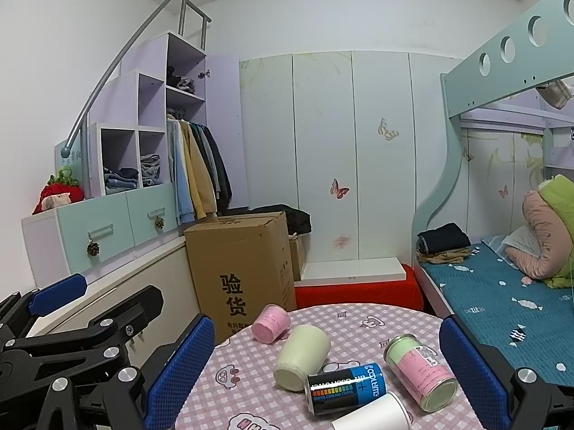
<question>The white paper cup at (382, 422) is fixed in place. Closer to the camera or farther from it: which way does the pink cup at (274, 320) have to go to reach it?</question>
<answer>closer</answer>
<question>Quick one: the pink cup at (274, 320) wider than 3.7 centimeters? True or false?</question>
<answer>true</answer>
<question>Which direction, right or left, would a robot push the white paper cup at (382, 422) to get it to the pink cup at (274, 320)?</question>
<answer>left</answer>
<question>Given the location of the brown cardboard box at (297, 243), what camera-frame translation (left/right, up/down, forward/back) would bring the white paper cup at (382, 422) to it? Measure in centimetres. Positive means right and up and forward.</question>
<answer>[-23.5, 19.6, 136.9]</answer>
